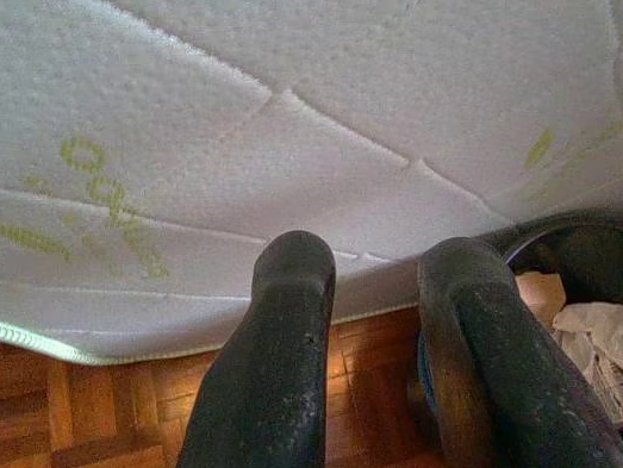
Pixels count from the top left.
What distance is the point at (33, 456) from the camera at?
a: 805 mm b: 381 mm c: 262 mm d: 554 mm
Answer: d
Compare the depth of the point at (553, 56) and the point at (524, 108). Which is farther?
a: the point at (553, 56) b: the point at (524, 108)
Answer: b
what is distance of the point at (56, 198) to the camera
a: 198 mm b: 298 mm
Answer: a
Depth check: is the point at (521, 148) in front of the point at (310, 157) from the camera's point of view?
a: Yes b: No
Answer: b
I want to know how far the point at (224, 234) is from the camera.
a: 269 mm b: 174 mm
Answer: a
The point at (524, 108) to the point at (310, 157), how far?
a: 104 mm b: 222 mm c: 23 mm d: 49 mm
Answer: a
